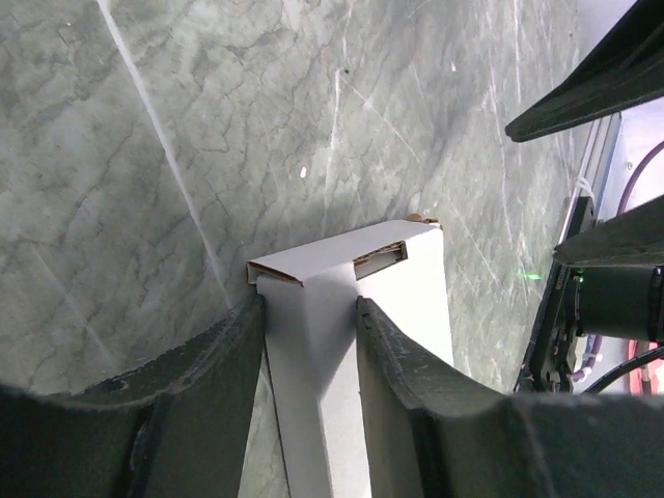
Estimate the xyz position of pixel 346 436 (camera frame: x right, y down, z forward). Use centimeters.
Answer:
(0.5, 6.2, 14.8)

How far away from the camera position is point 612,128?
20.88 inches

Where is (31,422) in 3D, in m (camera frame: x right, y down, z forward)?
(-0.026, 0.015, 0.037)

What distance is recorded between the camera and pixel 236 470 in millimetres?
108

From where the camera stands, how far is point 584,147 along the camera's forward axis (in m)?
0.45

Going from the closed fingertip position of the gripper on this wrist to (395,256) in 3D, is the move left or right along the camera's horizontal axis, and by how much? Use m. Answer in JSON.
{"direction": "right", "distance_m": 0.032}

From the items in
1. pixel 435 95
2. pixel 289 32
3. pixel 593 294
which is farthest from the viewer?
pixel 593 294

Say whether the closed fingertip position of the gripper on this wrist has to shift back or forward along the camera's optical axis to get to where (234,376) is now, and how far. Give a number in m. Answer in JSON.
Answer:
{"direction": "back", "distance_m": 0.045}

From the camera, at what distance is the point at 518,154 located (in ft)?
1.06

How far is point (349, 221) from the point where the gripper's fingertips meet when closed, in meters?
0.05

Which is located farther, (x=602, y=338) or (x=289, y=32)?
(x=602, y=338)

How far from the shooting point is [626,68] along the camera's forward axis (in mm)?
152

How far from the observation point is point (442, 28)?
241 millimetres

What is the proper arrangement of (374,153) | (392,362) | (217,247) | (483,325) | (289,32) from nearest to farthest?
(392,362)
(217,247)
(289,32)
(374,153)
(483,325)

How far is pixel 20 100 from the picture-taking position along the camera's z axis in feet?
0.33

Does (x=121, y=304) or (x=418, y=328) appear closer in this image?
(x=121, y=304)

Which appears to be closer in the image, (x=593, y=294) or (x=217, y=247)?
(x=217, y=247)

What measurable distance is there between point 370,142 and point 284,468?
0.450 ft

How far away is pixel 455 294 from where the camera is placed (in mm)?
259

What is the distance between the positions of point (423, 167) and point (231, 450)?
171mm

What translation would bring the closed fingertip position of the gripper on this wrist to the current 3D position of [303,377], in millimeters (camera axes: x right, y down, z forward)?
(-1, 22, -7)

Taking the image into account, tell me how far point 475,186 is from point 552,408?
0.26 m

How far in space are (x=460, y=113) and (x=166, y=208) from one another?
0.19 metres

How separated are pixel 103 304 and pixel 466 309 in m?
0.21

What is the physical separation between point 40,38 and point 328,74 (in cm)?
10.1

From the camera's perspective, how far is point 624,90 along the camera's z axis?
145mm

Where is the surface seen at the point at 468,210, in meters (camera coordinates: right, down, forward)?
(0.081, -0.023, 0.268)
